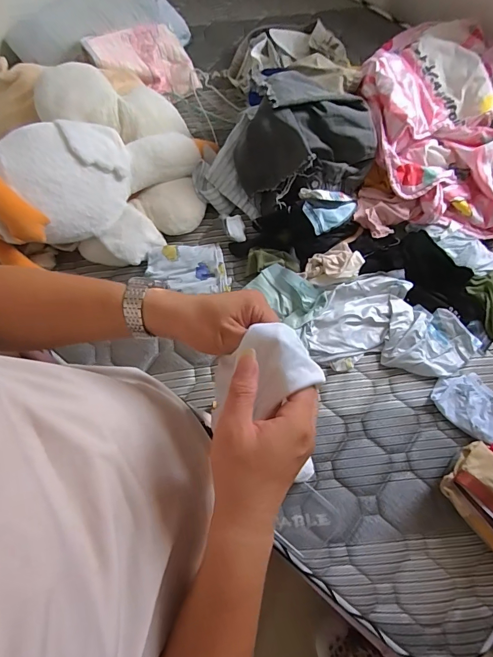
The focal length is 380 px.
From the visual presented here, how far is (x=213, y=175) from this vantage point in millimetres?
1021

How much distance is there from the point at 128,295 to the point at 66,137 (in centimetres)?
77.2

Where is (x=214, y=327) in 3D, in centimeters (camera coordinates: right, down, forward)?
(-2.9, 0.0, 34.8)

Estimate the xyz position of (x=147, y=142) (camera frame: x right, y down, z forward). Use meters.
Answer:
(-0.253, -0.472, 1.003)

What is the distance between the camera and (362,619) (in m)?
0.775

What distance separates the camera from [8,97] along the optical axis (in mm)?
1061

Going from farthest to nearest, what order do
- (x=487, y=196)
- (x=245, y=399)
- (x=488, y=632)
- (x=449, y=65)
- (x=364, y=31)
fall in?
(x=364, y=31)
(x=449, y=65)
(x=487, y=196)
(x=488, y=632)
(x=245, y=399)

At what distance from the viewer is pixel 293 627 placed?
1.087m

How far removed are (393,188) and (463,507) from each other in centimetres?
74.9

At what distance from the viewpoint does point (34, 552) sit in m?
0.198

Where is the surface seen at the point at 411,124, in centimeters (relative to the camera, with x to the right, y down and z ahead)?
(40.3, -49.5, 93.9)

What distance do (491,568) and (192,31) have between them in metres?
1.739

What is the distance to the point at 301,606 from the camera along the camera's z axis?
3.608 ft

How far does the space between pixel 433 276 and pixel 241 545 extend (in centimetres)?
86.9

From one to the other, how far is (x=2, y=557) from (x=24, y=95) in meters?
1.220

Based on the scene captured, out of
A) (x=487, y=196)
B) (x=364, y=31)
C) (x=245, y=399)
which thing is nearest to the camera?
(x=245, y=399)

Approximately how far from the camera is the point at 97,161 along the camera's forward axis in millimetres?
933

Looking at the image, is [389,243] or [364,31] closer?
[389,243]

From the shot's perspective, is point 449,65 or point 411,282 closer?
point 411,282

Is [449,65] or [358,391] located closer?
[358,391]

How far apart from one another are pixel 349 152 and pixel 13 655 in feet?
3.388

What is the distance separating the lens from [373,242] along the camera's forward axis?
0.979 meters

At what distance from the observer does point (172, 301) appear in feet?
1.194
